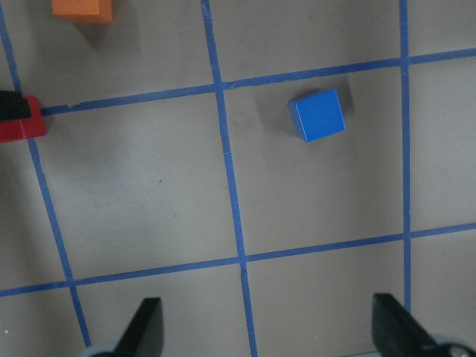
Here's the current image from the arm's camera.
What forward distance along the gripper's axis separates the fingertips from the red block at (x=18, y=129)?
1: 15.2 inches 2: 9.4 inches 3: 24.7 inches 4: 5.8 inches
2: 9.4 inches

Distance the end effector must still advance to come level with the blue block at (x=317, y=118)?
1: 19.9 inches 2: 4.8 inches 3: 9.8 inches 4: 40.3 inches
3: 9.8 inches

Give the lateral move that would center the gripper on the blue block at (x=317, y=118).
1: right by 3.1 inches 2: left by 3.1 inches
1: right by 3.1 inches

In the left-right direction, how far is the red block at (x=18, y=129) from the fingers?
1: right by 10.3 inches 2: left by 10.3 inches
2: left by 10.3 inches

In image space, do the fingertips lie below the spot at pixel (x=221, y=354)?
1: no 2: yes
1: no

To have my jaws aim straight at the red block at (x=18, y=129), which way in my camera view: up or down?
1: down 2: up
2: up

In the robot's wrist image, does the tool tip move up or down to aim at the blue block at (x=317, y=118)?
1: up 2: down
1: up

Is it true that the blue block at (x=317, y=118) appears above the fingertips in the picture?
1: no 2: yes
2: yes

